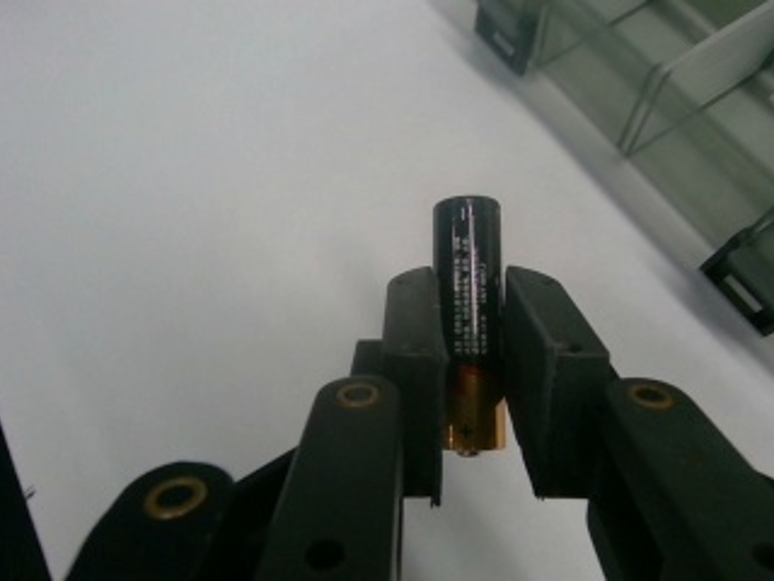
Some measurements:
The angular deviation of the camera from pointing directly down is 21°.
